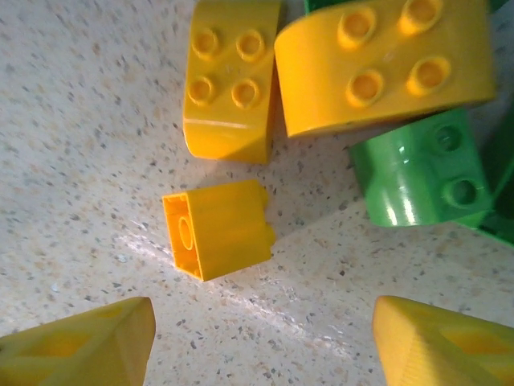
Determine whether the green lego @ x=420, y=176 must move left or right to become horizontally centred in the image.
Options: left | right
left

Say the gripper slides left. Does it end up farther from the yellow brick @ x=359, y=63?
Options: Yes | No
Yes

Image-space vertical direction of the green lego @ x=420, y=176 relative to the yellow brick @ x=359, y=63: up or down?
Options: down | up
down

